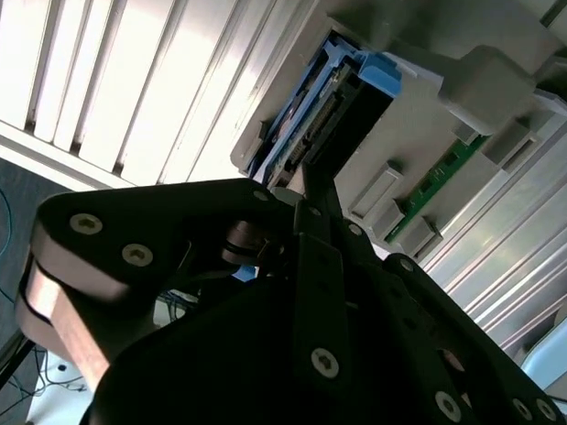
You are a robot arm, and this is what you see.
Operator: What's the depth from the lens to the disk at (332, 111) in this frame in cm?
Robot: 14.7cm
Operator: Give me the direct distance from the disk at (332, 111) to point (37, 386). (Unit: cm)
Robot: 211.2cm
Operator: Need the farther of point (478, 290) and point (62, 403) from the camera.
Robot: point (62, 403)
